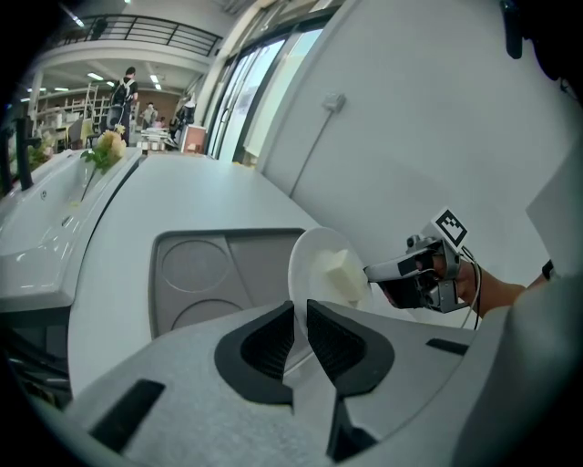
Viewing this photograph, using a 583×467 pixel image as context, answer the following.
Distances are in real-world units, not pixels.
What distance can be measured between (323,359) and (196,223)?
0.990 ft

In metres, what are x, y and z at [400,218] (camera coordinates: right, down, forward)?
(0.386, -0.053, 0.431)

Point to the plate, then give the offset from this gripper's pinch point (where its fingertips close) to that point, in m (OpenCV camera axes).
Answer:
[315,264], offset (0.013, -0.021, 0.028)

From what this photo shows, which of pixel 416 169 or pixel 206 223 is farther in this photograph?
pixel 416 169

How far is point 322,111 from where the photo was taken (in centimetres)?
54.6

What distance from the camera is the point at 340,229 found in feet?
1.938

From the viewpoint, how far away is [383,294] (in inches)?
12.78

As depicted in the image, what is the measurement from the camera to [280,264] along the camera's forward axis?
0.247 meters

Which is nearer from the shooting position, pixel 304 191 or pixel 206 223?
pixel 206 223

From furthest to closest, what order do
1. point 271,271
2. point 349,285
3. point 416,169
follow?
point 416,169
point 271,271
point 349,285

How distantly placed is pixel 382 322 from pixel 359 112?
0.725m

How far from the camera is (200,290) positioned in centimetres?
14.3

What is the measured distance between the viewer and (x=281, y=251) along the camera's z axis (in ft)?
0.916

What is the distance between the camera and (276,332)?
7.8 cm

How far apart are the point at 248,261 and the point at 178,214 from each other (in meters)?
0.193

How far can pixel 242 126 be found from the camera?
4.647 ft

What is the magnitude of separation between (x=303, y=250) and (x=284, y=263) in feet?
0.432

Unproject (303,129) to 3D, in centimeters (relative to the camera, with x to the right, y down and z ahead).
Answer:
(4.8, -54.7, 63.2)

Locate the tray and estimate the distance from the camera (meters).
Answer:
(236, 264), 0.201 meters
